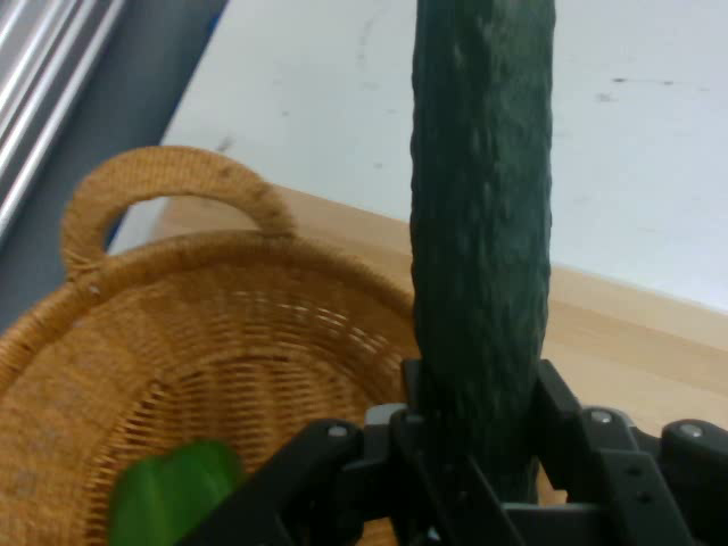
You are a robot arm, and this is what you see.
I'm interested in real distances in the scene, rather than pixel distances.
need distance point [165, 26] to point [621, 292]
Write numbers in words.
Thirty-nine centimetres
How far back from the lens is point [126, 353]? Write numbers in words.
Thirty-six centimetres
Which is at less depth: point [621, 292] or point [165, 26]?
Point [621, 292]
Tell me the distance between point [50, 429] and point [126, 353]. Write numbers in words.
Five centimetres
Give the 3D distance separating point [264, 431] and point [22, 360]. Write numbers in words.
Twelve centimetres
